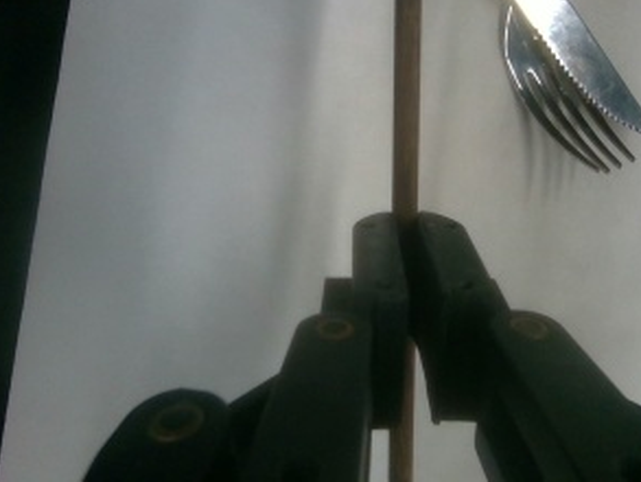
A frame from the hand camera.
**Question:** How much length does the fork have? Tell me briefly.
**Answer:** 60 mm or so.

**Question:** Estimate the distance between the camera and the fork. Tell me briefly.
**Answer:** Approximately 162 mm.

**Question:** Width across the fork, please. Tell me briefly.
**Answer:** roughly 17 mm

